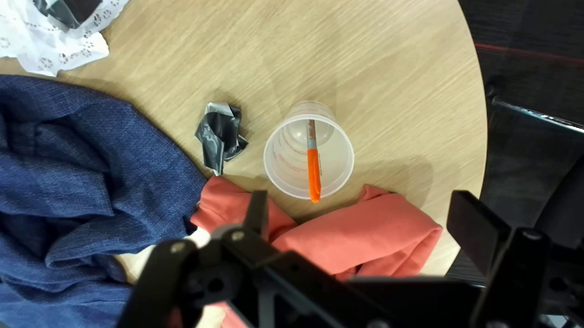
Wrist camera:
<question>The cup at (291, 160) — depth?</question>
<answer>About 16.0 in.</answer>
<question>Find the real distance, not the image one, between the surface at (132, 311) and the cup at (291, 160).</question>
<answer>About 13.0 in.</answer>
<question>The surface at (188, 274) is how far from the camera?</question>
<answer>About 3.9 in.</answer>
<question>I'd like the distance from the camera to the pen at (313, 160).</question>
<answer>About 14.7 in.</answer>
